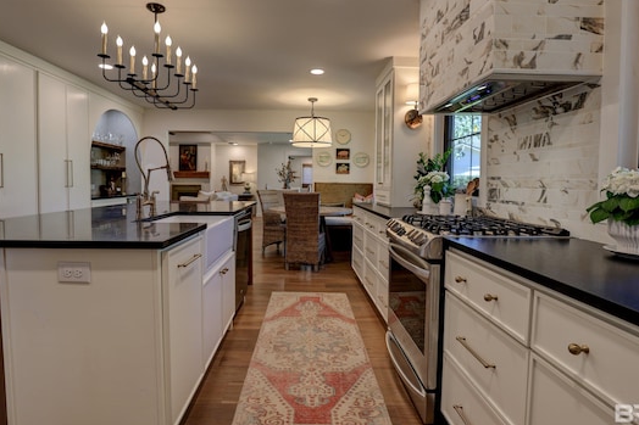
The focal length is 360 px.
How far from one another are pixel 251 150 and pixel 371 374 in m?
11.1

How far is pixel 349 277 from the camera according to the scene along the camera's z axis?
4368 mm

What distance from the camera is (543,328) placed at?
105 centimetres

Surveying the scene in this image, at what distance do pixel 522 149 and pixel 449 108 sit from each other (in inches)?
21.1

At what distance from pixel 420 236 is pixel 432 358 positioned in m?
0.57

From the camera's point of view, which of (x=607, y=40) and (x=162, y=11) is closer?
(x=607, y=40)

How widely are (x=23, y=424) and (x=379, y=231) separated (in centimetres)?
243

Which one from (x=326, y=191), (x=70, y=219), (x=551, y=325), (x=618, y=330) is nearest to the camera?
(x=618, y=330)

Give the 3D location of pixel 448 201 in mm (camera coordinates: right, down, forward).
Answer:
(958, -86, 2714)

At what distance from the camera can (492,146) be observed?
2477 mm

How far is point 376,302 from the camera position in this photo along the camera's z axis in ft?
10.2

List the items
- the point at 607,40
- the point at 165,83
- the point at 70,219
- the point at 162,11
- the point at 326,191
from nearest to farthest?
the point at 607,40 → the point at 70,219 → the point at 162,11 → the point at 165,83 → the point at 326,191

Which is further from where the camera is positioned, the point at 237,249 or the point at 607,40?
the point at 237,249

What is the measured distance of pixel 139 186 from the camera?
22.0 ft

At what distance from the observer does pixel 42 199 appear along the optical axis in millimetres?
4011

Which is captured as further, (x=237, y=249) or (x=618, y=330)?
(x=237, y=249)

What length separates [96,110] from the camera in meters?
5.04

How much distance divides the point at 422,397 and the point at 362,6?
265 cm

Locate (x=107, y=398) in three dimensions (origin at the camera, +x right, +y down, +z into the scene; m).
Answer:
(-0.84, 0.74, 1.42)

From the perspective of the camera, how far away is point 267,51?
3.67 metres

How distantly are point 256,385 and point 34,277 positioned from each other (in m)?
1.25

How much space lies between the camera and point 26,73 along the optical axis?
370 centimetres

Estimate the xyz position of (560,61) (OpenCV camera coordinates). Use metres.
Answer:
(1.06, -0.67, 1.60)
